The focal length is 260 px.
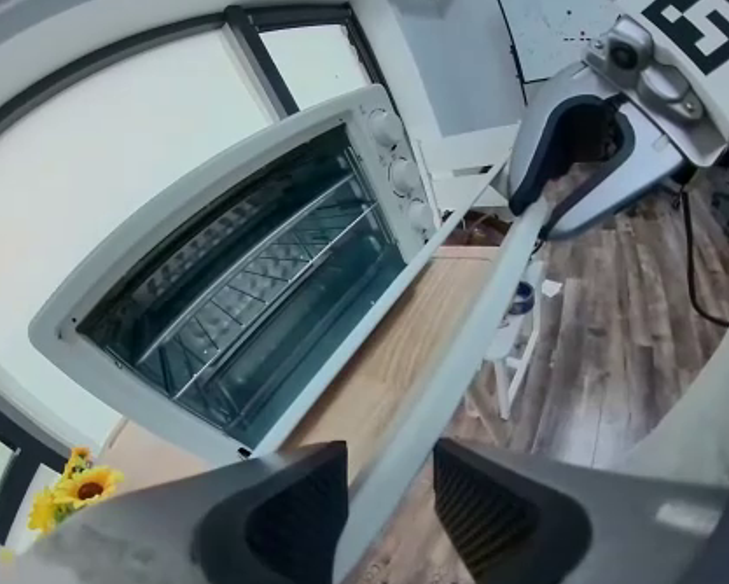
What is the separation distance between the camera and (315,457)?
0.258 feet

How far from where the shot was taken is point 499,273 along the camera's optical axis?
13.4 cm

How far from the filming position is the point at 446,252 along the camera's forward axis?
0.433 metres

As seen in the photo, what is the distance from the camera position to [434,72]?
144.0 cm

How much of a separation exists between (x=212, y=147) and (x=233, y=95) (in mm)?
286

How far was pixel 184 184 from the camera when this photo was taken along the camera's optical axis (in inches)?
6.86

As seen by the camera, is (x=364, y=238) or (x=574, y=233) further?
(x=364, y=238)

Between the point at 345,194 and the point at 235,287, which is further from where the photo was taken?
the point at 235,287

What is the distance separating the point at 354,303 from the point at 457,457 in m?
0.338

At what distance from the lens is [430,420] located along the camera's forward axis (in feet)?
0.327

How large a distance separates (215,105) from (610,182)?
137.1cm

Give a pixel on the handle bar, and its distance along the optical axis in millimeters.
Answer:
(472, 334), 114 millimeters

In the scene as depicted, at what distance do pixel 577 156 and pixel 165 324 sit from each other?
36.8 cm

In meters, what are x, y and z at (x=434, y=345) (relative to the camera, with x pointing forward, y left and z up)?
(0.301, -0.083, -0.063)

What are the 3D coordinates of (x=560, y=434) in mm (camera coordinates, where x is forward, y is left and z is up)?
(688, -661, -481)

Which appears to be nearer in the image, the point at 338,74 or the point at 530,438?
the point at 530,438

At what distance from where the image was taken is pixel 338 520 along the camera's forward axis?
79 mm

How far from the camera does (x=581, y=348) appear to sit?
846 millimetres
